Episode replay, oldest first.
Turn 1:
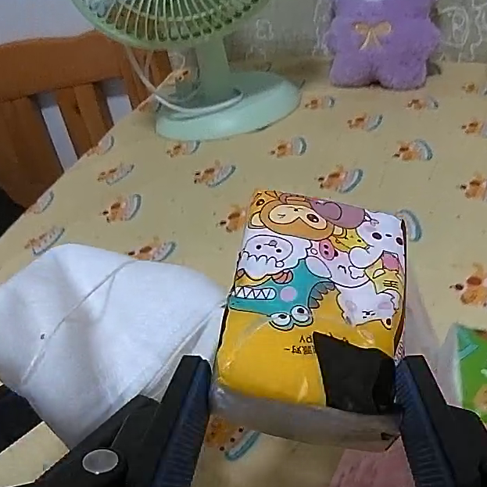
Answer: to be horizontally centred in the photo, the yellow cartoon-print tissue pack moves left.
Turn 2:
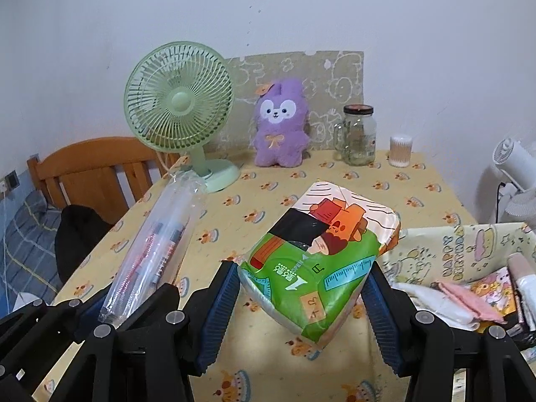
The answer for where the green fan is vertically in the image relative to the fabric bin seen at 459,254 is up.
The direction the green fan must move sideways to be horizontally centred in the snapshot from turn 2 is right.
